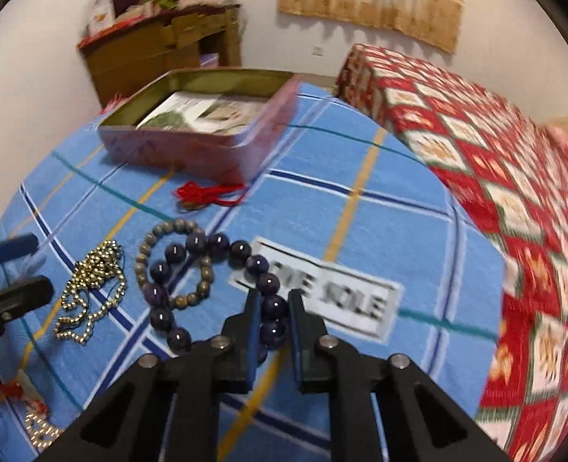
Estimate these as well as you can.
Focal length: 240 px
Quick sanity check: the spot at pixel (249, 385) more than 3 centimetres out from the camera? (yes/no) yes
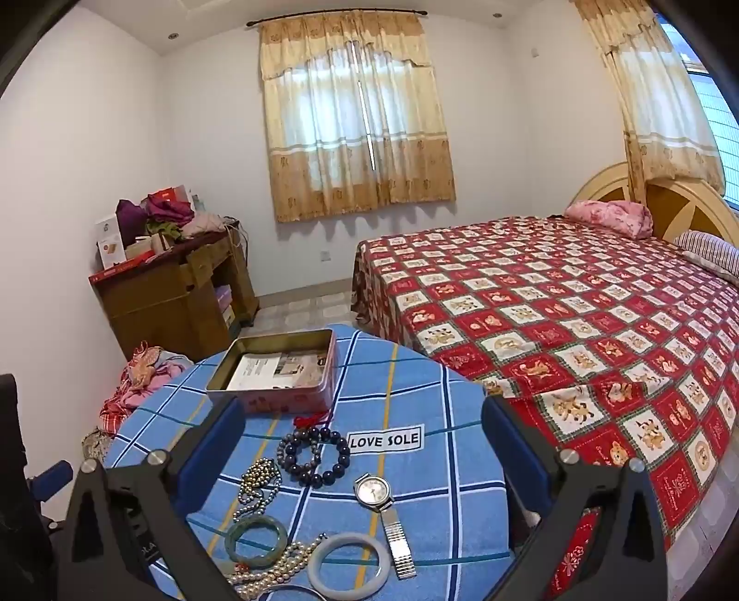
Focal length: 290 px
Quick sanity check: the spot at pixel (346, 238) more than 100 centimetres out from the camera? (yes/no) yes
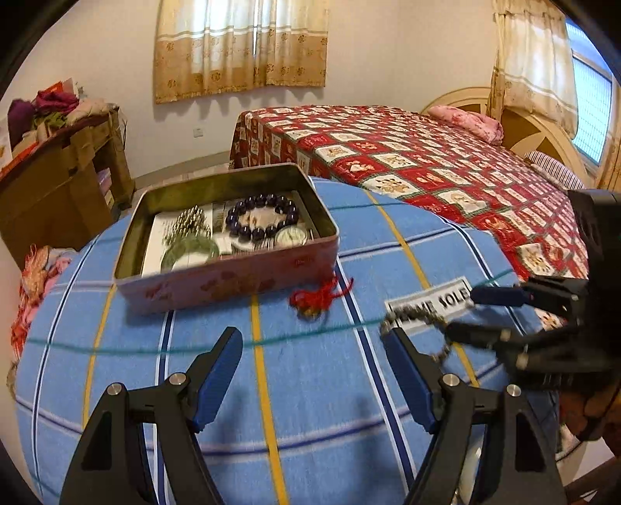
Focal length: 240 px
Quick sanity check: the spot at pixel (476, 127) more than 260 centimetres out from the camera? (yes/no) no
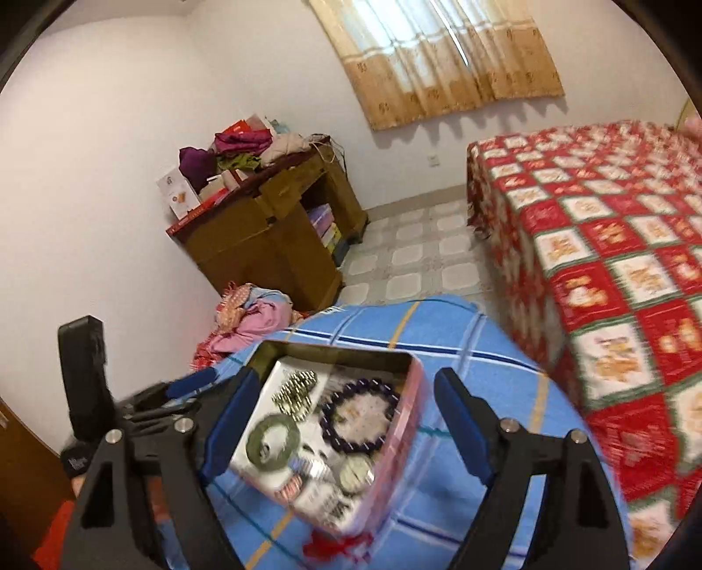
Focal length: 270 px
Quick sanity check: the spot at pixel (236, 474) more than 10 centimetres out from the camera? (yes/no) yes
